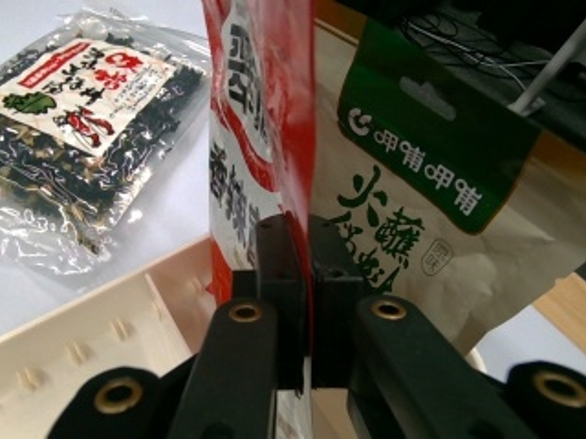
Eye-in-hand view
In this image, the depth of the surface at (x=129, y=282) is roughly 19.9 cm.
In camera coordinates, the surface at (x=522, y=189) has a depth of 12.3 cm.
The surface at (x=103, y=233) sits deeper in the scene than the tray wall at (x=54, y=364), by 4.5 cm.
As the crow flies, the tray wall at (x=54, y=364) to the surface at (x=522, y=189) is 22.9 cm.
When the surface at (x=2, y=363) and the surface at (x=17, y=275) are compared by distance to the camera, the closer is the surface at (x=2, y=363).
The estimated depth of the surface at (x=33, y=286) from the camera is 23.5 cm.
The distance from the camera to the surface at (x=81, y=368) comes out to 21.1 cm.
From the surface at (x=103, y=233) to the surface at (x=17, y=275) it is 6.0 cm.
